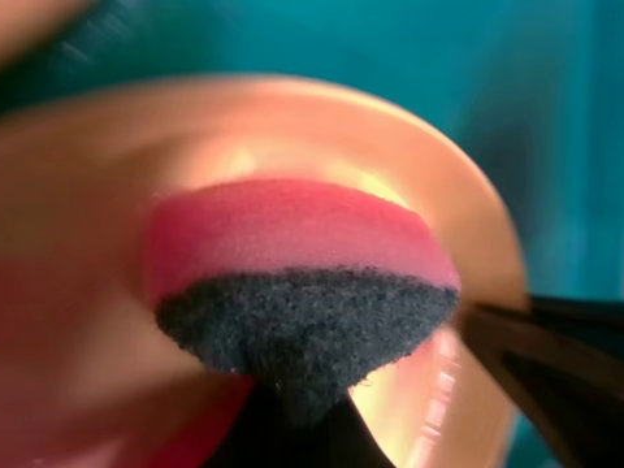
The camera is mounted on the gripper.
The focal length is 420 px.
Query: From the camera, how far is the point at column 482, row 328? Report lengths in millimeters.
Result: 127mm
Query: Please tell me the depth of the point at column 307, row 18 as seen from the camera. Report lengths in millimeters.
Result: 88mm
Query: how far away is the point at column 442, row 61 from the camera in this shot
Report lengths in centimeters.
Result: 11.1cm
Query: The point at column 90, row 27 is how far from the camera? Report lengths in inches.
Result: 2.6in
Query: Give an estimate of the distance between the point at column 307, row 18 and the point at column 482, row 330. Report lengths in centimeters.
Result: 9.8cm
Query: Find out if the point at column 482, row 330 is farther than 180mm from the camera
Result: No
